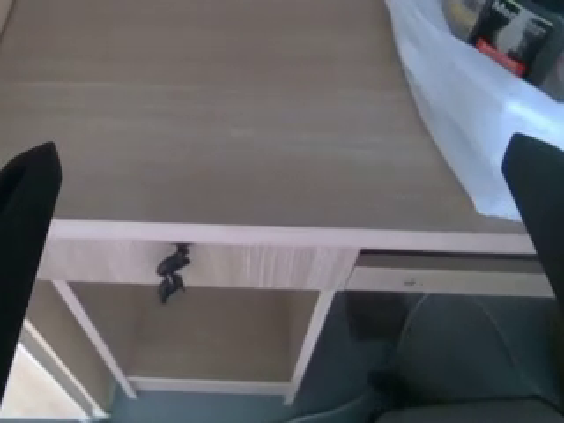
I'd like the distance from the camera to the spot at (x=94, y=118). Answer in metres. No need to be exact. 0.46
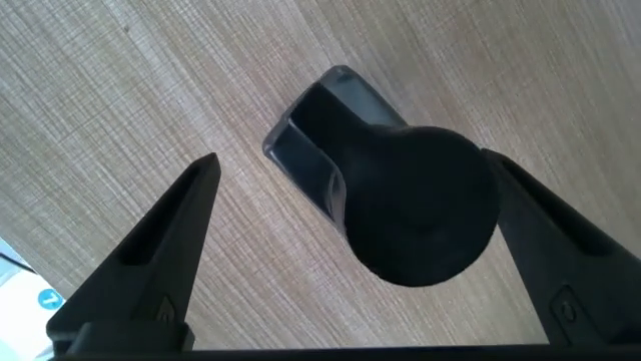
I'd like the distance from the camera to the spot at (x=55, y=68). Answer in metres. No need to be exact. 0.17
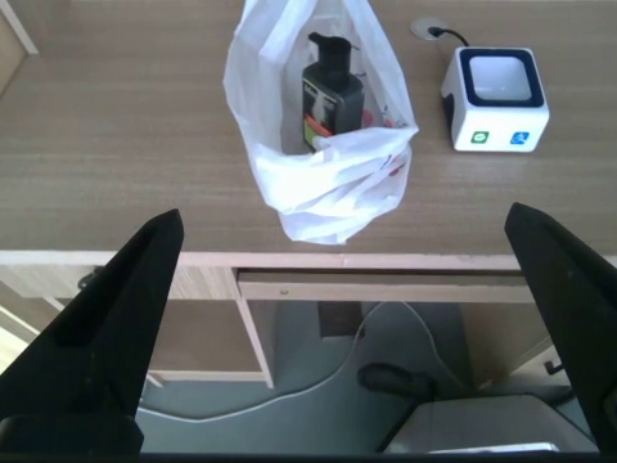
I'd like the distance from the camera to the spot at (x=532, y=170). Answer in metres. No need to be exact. 0.50
